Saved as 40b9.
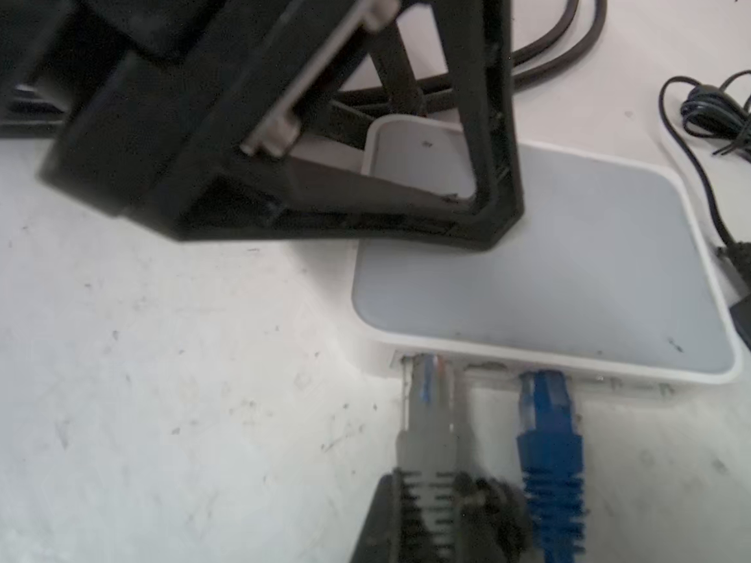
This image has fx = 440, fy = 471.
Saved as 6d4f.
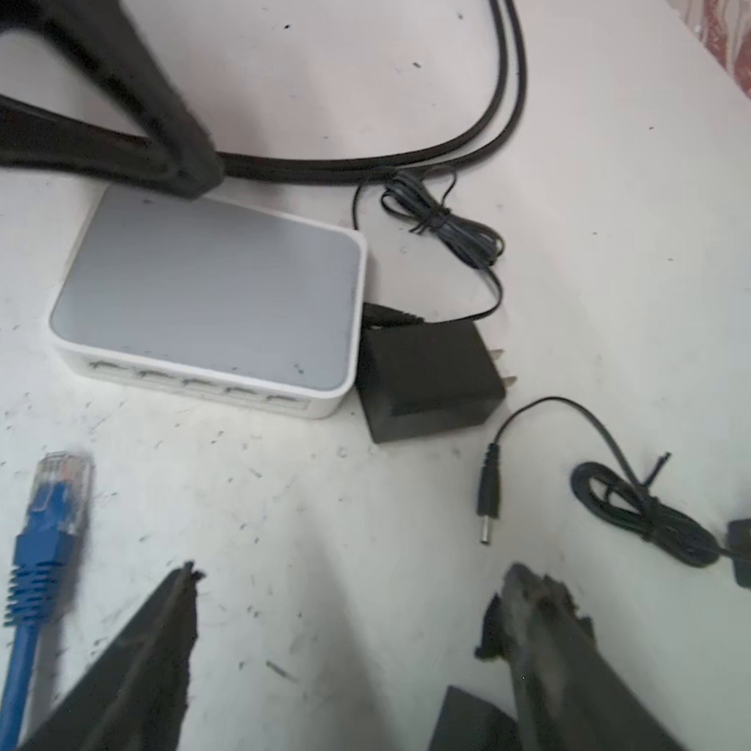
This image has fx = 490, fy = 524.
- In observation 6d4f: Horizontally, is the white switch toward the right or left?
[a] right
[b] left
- [b]
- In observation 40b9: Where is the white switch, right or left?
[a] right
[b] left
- [a]
